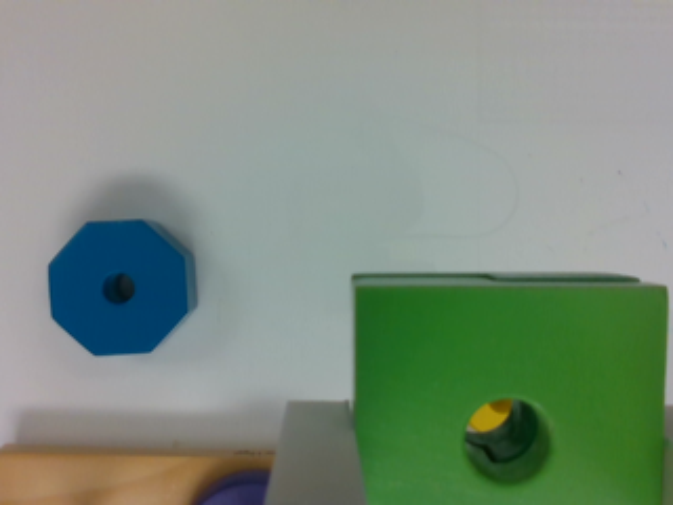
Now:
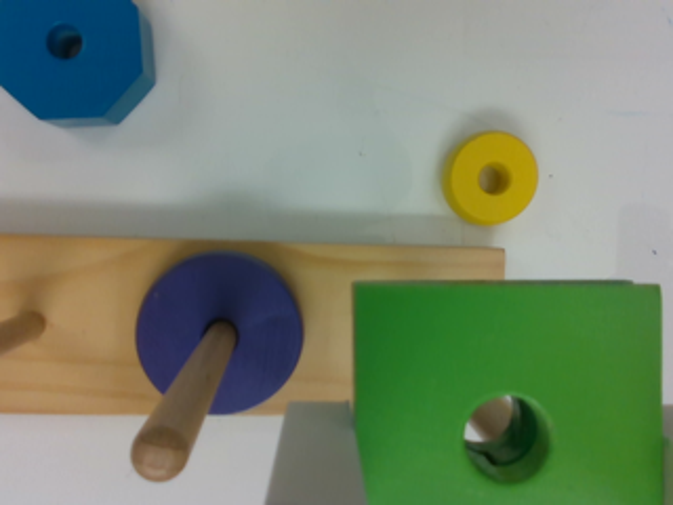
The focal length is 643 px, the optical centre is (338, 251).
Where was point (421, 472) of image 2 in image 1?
moved
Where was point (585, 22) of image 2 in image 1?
[585, 247]
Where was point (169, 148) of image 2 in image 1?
[207, 362]
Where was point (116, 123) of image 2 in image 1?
[162, 344]
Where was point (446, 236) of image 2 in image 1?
hidden
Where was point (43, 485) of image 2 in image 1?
out of view
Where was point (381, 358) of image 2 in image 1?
moved
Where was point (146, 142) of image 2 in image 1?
[187, 357]
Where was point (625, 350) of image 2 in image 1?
moved
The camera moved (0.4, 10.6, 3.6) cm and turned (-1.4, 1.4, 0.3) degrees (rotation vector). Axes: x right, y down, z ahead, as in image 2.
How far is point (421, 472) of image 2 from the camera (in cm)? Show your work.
In image 1: it moved, so can't triangulate
Depth by eye ≈ 11.8 cm
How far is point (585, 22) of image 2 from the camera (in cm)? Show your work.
In image 1: (585, 247)
Lens distortion: small
Without the rotation = (585, 247) rotated by (1.4, -1.4, -0.3) degrees = (567, 230)
Shift in y = 230 - 22 = 208 px
Pixels from centre = 230 - 251 = -21 px
Depth = (focal length × move down - pixels from centre × move ahead) / shift = (643 × 10.6 - (-21) × 3.6) / 208 = (6815.8 - (-75.6)) / 208 = 6891.4 / 208 = 33.1 cm
